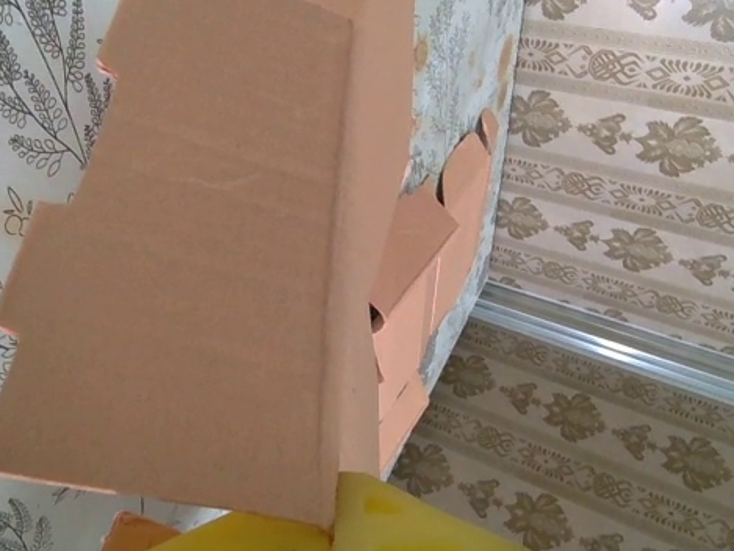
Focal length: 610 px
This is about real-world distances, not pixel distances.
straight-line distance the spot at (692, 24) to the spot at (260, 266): 55.5 centimeters
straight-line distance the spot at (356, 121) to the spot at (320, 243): 2.6 centimeters
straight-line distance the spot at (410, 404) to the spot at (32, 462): 50.4 centimeters
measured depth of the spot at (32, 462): 6.6 centimeters
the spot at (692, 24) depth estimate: 52.0 centimeters
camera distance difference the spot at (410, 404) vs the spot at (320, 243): 46.2 centimeters
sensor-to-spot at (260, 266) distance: 8.7 centimeters
